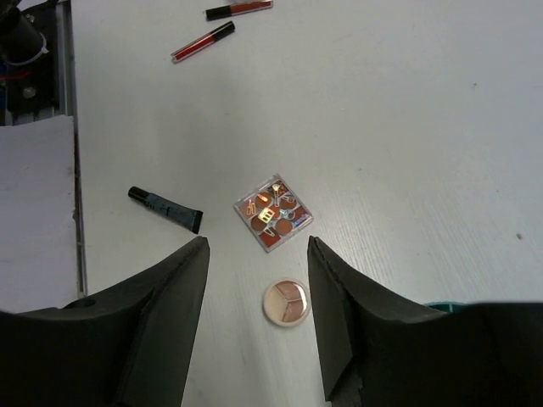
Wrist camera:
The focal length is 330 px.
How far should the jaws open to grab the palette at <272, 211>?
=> 6.7 centimeters
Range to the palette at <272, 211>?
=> 38.6 centimeters
